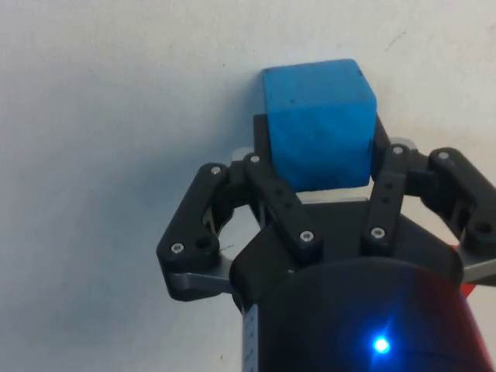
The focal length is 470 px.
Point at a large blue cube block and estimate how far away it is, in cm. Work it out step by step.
Location: (321, 104)
Endpoints: (269, 132), (375, 120)
Apparent size = sqrt((375 - 269)^2 + (132 - 120)^2) = 107 px
Physical size: about 4.7 cm
Depth = focal length * physical size / apparent size = 470 * 4.7 / 107 = 20.6 cm
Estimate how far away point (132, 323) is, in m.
0.380
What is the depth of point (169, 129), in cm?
27.6
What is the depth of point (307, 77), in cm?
23.3
